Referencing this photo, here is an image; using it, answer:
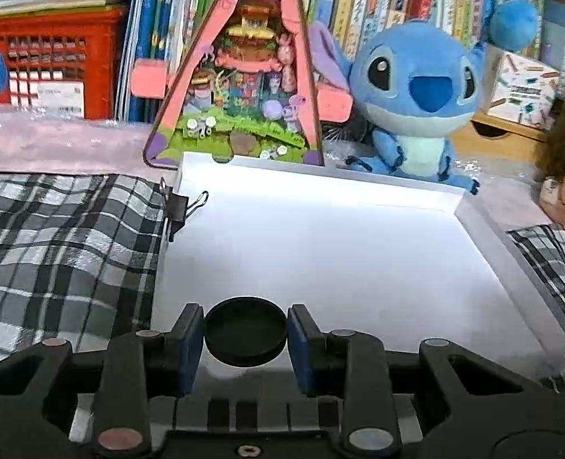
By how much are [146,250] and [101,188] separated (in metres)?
0.09

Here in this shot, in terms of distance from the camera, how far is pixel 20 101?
0.43 metres

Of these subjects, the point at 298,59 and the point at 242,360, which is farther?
the point at 298,59

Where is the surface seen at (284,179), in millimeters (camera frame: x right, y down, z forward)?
(2, -46, 391)

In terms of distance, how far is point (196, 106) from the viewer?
40.1cm

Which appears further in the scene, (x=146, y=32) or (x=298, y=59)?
(x=146, y=32)

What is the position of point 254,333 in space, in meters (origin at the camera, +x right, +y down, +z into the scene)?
(-0.010, 0.039, 0.158)

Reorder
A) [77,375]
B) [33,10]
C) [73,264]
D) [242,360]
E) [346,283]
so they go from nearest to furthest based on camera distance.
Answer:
[77,375] < [242,360] < [73,264] < [346,283] < [33,10]

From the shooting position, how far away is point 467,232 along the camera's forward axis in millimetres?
419

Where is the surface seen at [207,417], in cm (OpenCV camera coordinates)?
(-3.8, 9.9, 20.7)

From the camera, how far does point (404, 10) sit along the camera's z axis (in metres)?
0.48

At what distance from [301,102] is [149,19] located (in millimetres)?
204

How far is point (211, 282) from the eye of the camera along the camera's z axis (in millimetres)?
284

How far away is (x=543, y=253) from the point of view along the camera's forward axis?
15.46 inches

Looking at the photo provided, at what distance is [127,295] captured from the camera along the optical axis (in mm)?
255

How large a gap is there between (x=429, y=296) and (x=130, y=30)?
1.362 feet

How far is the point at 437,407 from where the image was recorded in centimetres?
7.5

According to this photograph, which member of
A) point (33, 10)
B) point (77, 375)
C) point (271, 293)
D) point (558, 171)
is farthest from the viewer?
point (558, 171)

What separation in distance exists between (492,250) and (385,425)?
36.8 centimetres

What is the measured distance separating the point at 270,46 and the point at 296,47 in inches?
0.99

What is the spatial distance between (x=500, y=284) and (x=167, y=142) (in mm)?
344

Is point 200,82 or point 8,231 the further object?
point 200,82

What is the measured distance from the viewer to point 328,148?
505 mm
